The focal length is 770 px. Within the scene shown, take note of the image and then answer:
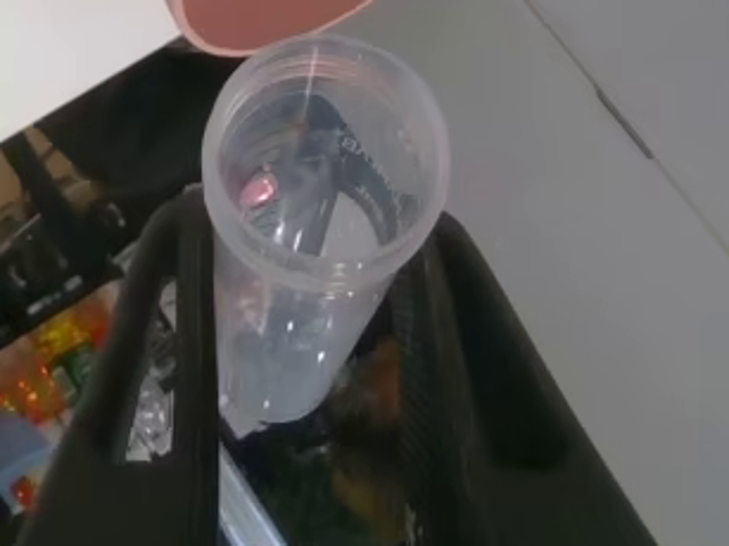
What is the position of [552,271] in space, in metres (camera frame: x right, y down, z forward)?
(0.118, -0.001, 0.522)

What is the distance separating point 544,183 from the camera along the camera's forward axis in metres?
0.498

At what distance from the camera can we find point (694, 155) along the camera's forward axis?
1.312 feet

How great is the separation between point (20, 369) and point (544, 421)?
996 millimetres

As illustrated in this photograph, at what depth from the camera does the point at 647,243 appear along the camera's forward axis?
461 millimetres

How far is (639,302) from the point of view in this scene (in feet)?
1.594

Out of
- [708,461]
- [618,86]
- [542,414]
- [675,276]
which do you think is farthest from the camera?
[708,461]

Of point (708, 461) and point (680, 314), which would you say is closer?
point (680, 314)

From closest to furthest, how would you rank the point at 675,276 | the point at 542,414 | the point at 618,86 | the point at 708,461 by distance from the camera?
the point at 542,414, the point at 618,86, the point at 675,276, the point at 708,461

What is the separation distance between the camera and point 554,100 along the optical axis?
1.509 feet

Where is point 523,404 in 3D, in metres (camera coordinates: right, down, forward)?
(0.017, 0.015, 0.091)

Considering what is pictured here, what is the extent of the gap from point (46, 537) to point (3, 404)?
1.019 meters

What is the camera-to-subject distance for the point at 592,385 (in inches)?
21.14

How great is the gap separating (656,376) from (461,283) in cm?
42.9

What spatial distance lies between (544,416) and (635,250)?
0.404 metres

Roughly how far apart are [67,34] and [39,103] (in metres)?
0.048

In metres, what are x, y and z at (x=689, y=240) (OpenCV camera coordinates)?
(0.167, -0.017, 0.435)

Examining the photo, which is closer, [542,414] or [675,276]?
[542,414]

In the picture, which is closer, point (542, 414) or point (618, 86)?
point (542, 414)

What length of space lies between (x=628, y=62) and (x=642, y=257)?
0.120 metres

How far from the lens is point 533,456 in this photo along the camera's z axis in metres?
0.087

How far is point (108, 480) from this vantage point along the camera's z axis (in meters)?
0.077

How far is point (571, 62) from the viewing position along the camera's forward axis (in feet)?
1.420
